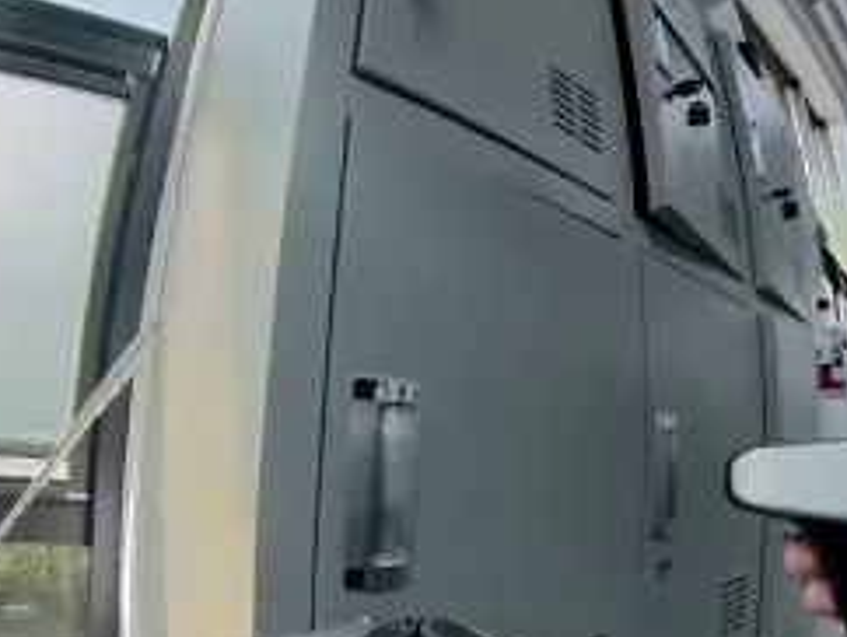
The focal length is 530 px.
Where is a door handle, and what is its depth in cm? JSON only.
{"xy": [379, 481], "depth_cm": 27.0}
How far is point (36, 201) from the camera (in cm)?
79.6
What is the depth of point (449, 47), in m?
0.336
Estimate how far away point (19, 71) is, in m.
0.775
